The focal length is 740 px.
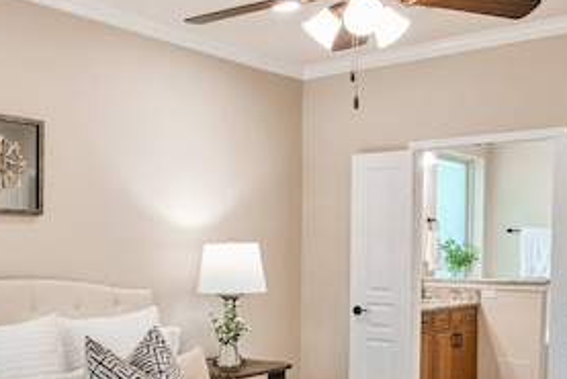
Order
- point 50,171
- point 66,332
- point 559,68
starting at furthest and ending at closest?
point 559,68, point 50,171, point 66,332

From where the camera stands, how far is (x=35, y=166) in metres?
3.75

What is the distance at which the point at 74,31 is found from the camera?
4009 millimetres

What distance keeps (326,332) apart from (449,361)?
1340mm

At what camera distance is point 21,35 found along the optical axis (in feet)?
12.2

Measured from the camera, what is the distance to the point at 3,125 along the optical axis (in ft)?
11.8

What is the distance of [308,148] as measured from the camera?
5668mm

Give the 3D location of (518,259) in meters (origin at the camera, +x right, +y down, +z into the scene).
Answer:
(2.37, 0.73, 7.82)

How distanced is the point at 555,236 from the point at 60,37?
2.99 m

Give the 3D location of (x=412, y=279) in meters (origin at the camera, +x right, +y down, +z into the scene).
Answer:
(0.85, 0.61, 5.03)

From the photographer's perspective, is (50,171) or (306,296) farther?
(306,296)

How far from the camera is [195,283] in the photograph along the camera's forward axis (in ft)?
15.4

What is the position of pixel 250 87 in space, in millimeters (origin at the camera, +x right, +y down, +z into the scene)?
(-238, -691, 5234)

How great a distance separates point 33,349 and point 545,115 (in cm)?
330

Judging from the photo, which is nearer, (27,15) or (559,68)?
(27,15)

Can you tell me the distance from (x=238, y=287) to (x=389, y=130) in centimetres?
164

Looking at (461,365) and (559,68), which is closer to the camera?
(559,68)

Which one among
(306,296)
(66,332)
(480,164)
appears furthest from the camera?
(480,164)

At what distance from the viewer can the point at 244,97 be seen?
5172mm

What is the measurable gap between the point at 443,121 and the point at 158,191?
1.92 meters

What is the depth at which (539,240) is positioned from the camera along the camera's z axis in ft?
25.2

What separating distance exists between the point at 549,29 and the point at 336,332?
2.38m

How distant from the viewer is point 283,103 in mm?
5525
